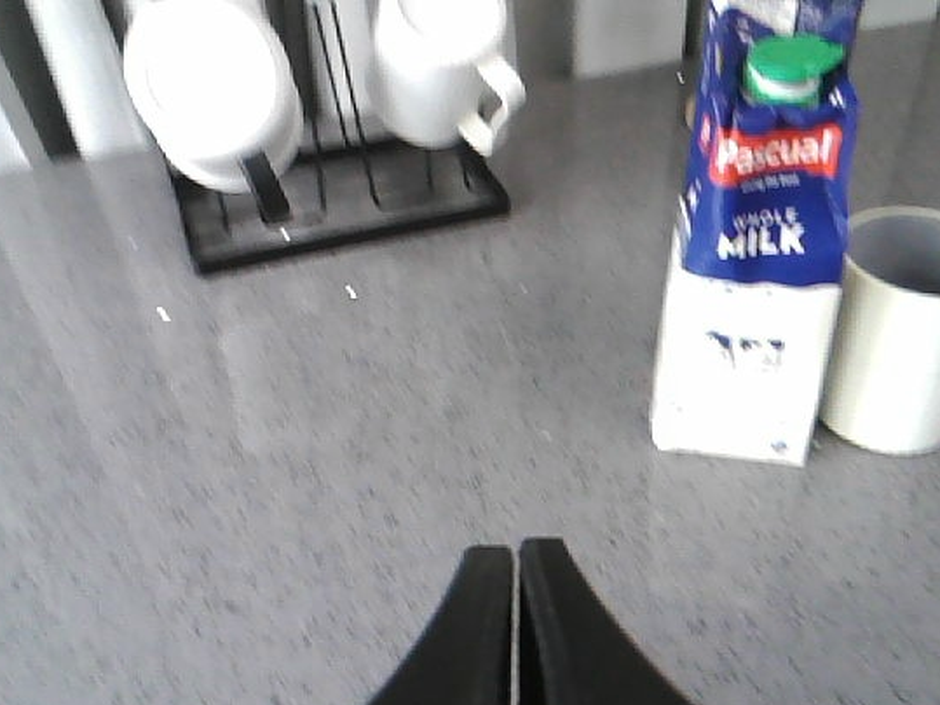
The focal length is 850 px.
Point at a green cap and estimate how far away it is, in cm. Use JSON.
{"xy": [785, 68], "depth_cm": 32.9}
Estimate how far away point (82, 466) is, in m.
0.44
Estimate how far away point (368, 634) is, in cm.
36.5
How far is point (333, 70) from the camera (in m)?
0.72
